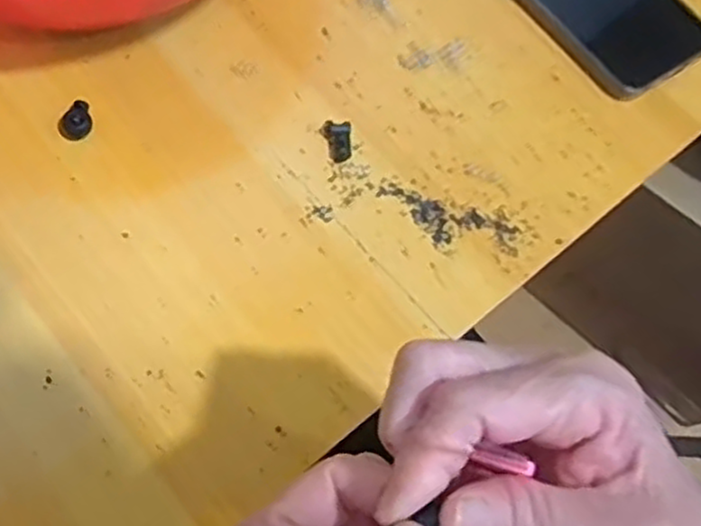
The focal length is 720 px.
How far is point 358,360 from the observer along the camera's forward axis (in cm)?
38.9

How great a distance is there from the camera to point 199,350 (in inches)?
14.65

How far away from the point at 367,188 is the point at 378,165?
0.016m

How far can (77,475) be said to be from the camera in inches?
13.24

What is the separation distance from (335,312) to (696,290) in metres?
0.487

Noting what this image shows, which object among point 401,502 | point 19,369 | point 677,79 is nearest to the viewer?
point 401,502

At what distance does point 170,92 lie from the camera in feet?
1.381

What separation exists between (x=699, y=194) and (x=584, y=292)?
190mm

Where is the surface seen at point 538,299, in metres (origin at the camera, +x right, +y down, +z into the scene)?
(0.216, 0.046, 0.983)

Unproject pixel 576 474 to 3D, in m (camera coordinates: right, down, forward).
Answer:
(0.062, 0.063, 0.236)

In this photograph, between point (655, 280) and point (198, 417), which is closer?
point (198, 417)

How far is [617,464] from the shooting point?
232mm

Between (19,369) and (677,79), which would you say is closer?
(19,369)

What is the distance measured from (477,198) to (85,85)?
236 mm

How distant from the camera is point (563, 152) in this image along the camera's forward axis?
1.506ft

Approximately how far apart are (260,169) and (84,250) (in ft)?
0.367

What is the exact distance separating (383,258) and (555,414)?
196mm

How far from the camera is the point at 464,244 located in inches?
16.74

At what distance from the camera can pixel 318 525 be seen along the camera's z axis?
0.241 meters

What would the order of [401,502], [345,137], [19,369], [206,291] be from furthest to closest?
1. [345,137]
2. [206,291]
3. [19,369]
4. [401,502]

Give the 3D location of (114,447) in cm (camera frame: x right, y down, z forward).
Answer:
(-11.9, 9.4, 34.5)

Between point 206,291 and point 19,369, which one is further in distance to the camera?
point 206,291

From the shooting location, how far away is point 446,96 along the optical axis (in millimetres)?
459
